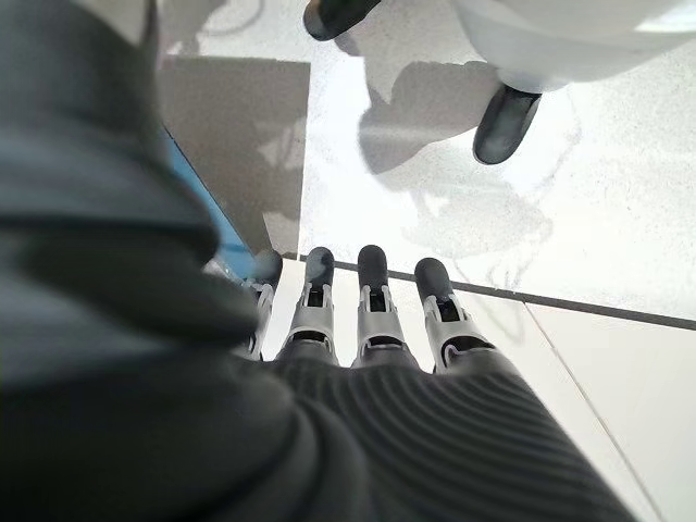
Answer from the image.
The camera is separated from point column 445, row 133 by five hundred twenty-eight millimetres.
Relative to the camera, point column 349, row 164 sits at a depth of five hundred ninety-two millimetres.
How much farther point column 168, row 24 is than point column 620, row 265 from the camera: eighty millimetres.
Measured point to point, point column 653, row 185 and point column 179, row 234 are six hundred sixty-seven millimetres apart.
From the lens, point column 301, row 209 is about six hundred forty-five millimetres away.
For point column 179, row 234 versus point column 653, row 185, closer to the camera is point column 179, row 234.
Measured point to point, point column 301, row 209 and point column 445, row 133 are two hundred eighty-seven millimetres apart.
